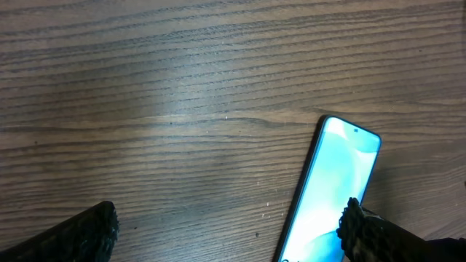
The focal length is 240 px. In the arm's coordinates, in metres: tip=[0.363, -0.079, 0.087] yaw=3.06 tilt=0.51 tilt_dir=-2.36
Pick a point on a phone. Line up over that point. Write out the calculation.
Phone: at (345, 148)
Where the gripper would land: (190, 165)
Error right in the image ≈ 0.146 m
Error up in the image ≈ 0.009 m
Image right, in the arm's axes = (cos(yaw), sin(yaw)) = (cos(3.06), sin(3.06)) = (-0.997, 0.082)
Image up, in the arm's axes = (-sin(yaw), cos(yaw)) = (-0.082, -0.997)
Move = error right × image right + error up × image up = 0.146 × (-0.997, 0.082) + 0.009 × (-0.082, -0.997) = (-0.146, 0.003) m
Target = tip + move = (0.363, -0.079) + (-0.146, 0.003) = (0.217, -0.076) m
Distance to move = √((-0.146)² + 0.003²) = 0.146 m
Lined up already (within 0.02 m)? 0.146 ≥ 0.02, so no
